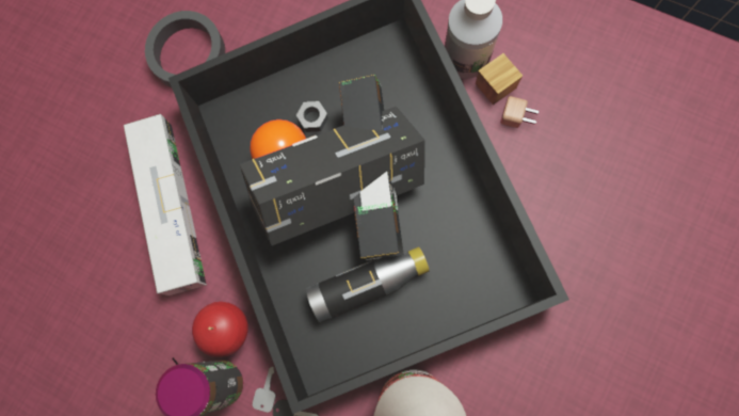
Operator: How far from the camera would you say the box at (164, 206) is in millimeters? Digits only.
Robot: 682
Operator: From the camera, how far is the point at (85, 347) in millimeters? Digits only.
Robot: 687
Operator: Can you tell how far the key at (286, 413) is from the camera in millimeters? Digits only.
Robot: 658
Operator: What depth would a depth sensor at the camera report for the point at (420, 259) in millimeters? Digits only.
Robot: 655
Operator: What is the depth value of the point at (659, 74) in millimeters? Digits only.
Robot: 731
